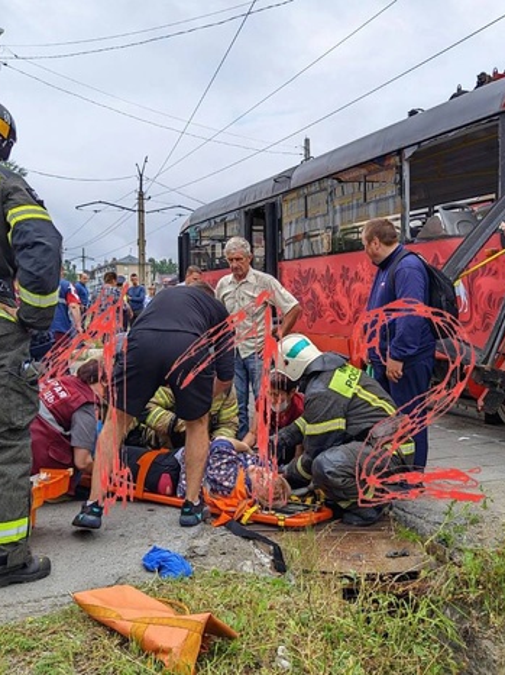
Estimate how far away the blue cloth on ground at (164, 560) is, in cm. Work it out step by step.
Edge pixels: (143, 555), (192, 574)
True size ≈ 23.6 cm
Apparent size = √((192 - 143)² + (574 - 555)²) = 53 px
Focal length ≈ 680 px
Distance from the camera = focal length · true size / apparent size = 680 · 23.6 / 53 = 302.8 cm
